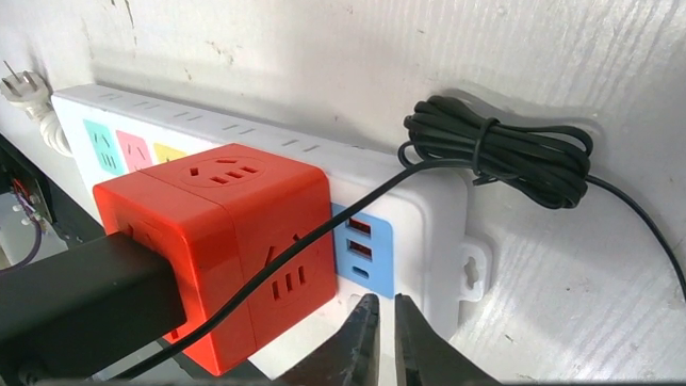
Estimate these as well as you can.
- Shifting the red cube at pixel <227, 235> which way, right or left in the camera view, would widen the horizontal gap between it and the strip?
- Left.
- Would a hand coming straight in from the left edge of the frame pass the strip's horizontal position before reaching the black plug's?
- No.
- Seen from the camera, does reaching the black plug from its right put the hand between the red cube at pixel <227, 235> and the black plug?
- Yes.
